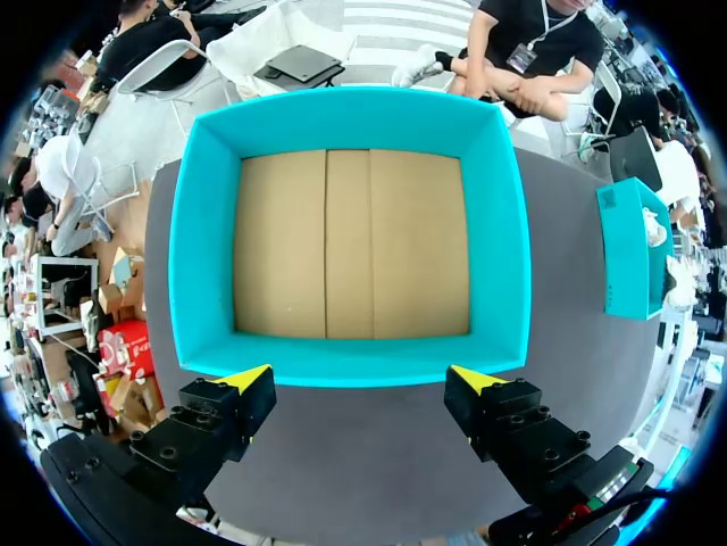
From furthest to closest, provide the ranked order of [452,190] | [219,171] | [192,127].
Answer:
[452,190]
[219,171]
[192,127]

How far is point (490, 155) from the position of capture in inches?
9.46

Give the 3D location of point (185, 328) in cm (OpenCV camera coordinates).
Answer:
(-19.5, 5.5, 21.1)

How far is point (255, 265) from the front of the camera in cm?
33.2

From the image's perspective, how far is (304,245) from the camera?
331 mm

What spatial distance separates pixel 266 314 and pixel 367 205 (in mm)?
216

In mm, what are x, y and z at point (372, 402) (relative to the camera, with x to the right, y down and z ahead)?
(16, 192, 338)

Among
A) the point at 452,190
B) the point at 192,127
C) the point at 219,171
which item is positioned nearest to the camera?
the point at 192,127

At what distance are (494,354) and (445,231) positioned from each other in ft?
0.614

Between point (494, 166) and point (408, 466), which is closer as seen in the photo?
point (494, 166)

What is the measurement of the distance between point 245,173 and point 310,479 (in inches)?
22.26

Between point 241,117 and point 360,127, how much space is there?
0.512ft

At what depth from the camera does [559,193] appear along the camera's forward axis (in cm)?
34.1

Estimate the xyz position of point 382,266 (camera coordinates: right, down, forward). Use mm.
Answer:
(29, -16, 333)

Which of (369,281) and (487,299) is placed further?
(369,281)

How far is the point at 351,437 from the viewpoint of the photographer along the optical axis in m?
0.338

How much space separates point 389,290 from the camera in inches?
13.12

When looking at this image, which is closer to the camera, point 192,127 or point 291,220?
point 192,127

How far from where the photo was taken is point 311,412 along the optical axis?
0.337m

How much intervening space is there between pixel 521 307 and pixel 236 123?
395 millimetres

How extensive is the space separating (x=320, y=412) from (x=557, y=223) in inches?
21.44

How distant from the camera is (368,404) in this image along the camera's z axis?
1.109 ft

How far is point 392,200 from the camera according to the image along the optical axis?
0.332 metres
